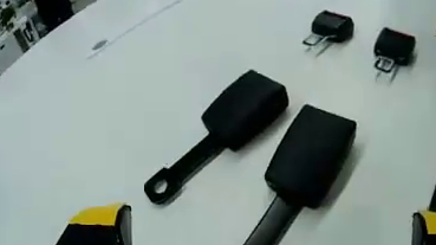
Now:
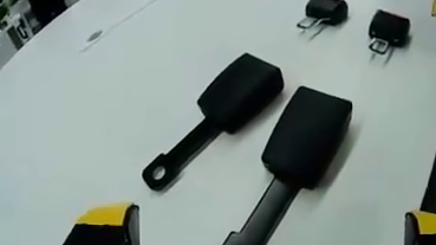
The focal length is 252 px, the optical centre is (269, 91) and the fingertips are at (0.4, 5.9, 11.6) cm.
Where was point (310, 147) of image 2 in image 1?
[314, 166]
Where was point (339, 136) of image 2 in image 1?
[343, 155]
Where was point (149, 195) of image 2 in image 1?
[150, 208]
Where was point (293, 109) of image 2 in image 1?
[297, 128]
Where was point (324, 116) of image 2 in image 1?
[328, 135]
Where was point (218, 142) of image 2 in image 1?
[221, 158]
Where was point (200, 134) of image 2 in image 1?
[203, 149]
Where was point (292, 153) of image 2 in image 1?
[295, 171]
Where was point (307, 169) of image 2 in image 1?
[310, 188]
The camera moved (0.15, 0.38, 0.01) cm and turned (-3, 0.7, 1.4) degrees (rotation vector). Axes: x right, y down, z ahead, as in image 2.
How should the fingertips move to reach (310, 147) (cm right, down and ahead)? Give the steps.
Same point in image 1: (314, 166)
Lens distortion: small
Without the rotation = (314, 166) rotated by (3, -0.7, -1.4) degrees = (312, 151)
Disparity in y = 151 − 147 = 4 px, too small to triangulate
Depth by eye ≈ 18.0 cm
Right of the camera = (x − centre x) × depth ÷ focal length = (310 − 269) × 18.0 ÷ 252 = 2.9 cm
Down from the camera = (y − centre y) × depth ÷ focal length = (147 − 91) × 18.0 ÷ 252 = 4.0 cm
From the fingertips = (right, down, depth) − fingertips = (2.9, 4.0, 18.0) − (0.4, 5.9, 11.6) = (2.5, -1.9, 6.4) cm
If I closed now, would that point be between the fingertips? no
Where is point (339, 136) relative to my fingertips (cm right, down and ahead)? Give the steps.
Same point in image 1: (343, 155)
Lens distortion: small
Without the rotation = (343, 155) rotated by (3, -0.7, -1.4) degrees = (340, 139)
Disparity in y = 139 − 136 = 3 px, too small to triangulate
Depth by eye ≈ 19.2 cm
Right of the camera ≈ 5.6 cm
Down from the camera ≈ 3.6 cm
From the fingertips = (right, down, depth) − fingertips = (5.6, 3.6, 19.2) − (0.4, 5.9, 11.6) = (5.2, -2.3, 7.6) cm
If I closed now, would that point be between the fingertips? no
